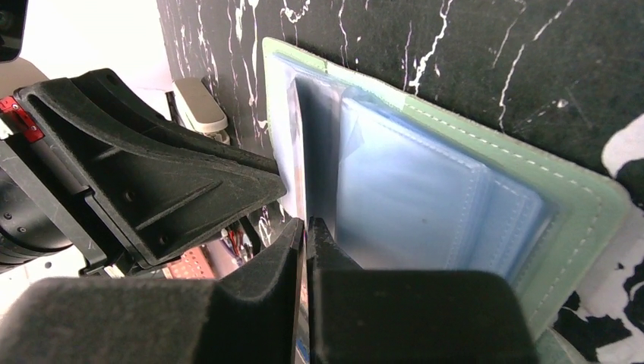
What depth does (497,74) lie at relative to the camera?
0.077m

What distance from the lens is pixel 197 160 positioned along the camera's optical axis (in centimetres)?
16.7

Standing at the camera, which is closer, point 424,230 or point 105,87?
point 424,230

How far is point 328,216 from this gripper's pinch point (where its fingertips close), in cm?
1.3

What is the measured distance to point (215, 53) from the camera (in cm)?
27.5

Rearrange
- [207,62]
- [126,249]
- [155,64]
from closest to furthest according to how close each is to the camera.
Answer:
1. [126,249]
2. [207,62]
3. [155,64]

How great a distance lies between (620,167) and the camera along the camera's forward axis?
6.1 cm

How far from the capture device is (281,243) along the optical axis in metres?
0.109

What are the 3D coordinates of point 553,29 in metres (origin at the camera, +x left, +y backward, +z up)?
(-0.046, -0.065, 0.031)

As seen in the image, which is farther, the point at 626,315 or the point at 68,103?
the point at 68,103

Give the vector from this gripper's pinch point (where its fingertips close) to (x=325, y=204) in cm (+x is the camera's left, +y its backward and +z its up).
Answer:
(-0.9, -0.5, 0.9)

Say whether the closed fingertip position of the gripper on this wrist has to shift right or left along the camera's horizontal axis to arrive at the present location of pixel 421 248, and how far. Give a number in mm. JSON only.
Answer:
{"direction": "right", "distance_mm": 39}

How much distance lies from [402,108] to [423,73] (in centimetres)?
1.2

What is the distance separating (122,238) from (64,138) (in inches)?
2.13

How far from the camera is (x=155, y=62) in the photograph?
0.557 metres

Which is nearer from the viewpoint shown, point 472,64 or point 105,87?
point 472,64

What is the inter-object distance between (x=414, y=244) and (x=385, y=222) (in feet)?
0.045

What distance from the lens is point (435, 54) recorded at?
90 mm

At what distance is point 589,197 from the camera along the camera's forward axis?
6.4 cm

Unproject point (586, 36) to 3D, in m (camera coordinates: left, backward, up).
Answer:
(-0.049, -0.060, 0.028)

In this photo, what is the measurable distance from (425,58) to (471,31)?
0.015 metres

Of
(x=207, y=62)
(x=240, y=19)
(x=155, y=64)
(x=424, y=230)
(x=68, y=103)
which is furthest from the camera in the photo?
(x=155, y=64)

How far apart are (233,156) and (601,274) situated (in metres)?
0.167

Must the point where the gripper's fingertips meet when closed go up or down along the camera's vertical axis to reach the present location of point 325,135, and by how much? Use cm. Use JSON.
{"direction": "up", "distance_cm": 3.8}

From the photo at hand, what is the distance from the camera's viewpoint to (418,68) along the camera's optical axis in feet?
0.317

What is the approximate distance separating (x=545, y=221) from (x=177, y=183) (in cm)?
15.9

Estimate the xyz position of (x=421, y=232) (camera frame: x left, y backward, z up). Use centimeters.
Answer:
(-3.1, -10.3, -1.5)
